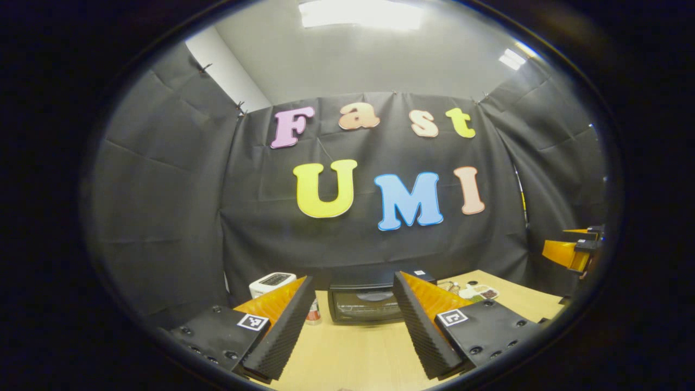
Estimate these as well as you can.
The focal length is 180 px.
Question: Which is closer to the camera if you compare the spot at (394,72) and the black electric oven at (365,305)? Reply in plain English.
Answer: That's the black electric oven at (365,305).

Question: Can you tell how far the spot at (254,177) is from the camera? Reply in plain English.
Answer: 96.2 centimeters from the camera.

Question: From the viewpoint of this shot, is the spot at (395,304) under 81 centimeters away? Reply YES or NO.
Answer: YES

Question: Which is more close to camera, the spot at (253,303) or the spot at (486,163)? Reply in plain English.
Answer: The spot at (253,303).

